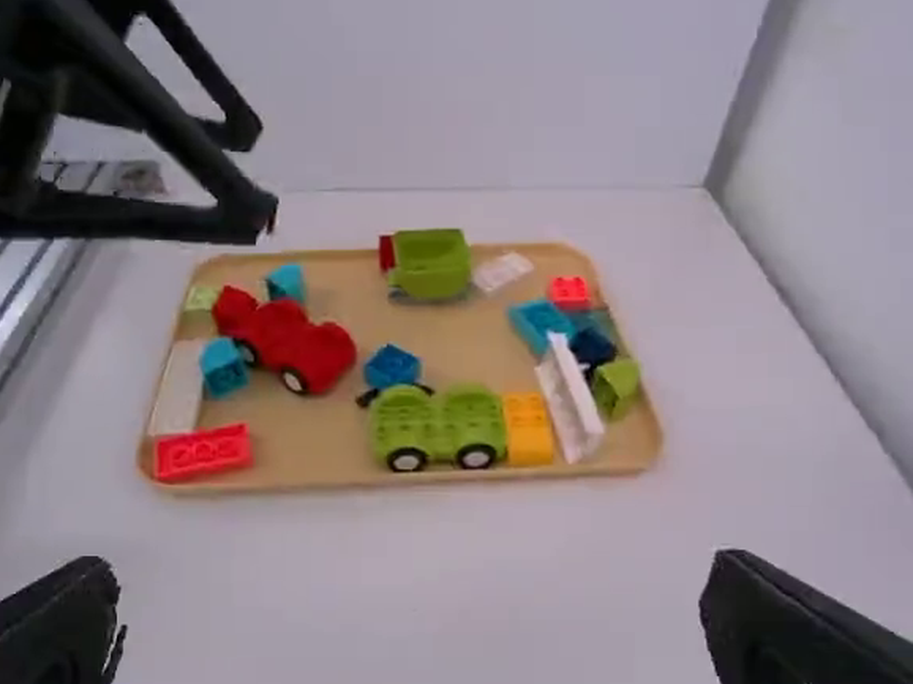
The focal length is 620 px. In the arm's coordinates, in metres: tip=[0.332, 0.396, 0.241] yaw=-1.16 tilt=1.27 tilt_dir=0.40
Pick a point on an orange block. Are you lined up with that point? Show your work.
Orange block: pixel (529, 430)
Spot straight below the gripper: below the picture
Offset right in the picture ≈ 0.088 m
Offset up in the picture ≈ 0.242 m
Picture right, in the arm's axes = (cos(yaw), sin(yaw)) = (cos(-1.16), sin(-1.16)) = (0.399, -0.917)
Picture up, in the arm's axes = (-sin(yaw), cos(yaw)) = (0.917, 0.399)
Move = offset right · picture right + offset up · picture up = 0.088 · (0.399, -0.917) + 0.242 · (0.917, 0.399) = (0.257, 0.016) m
Target = tip + move = (0.332, 0.396) + (0.257, 0.016) = (0.589, 0.412) m
Length of the move = √(0.257² + 0.016²) = 0.257 m
Lined up (within 0.02 m)? 0.257 ≥ 0.02, so no
